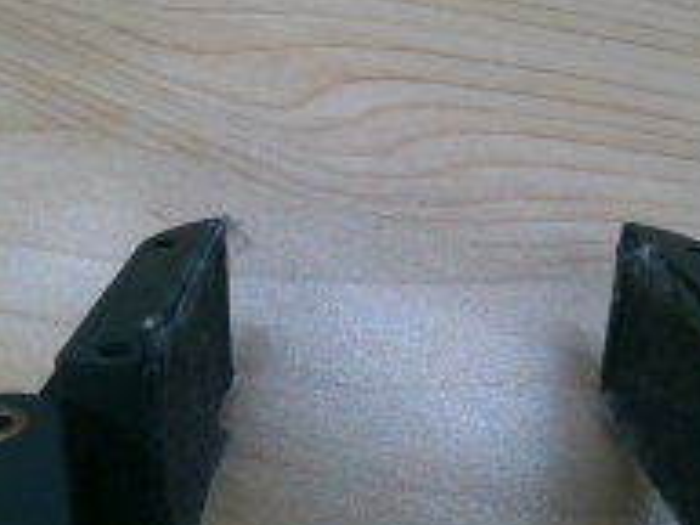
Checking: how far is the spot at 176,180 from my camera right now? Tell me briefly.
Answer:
The spot at 176,180 sits about 0.124 m away.
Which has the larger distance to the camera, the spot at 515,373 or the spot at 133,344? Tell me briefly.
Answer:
Probably the spot at 515,373.
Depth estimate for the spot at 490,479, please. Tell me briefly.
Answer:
Estimated at 0.102 m.
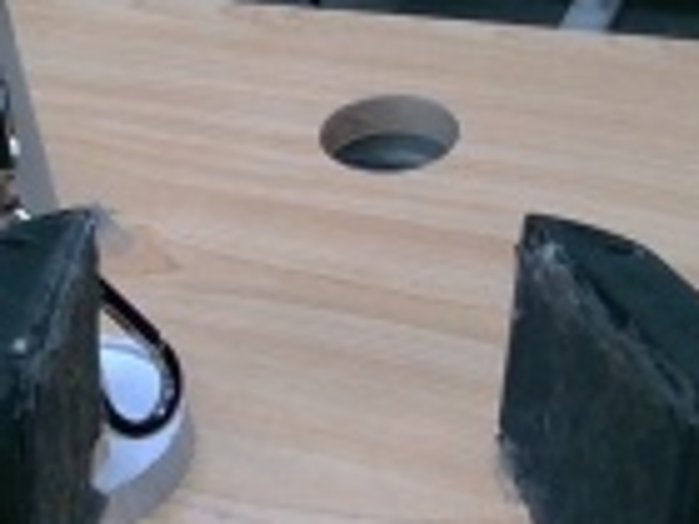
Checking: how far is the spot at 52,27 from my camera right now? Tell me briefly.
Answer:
The spot at 52,27 sits about 0.483 m away.
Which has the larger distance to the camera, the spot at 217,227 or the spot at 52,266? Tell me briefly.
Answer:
Probably the spot at 217,227.
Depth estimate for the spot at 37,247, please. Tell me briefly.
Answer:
Estimated at 0.098 m.
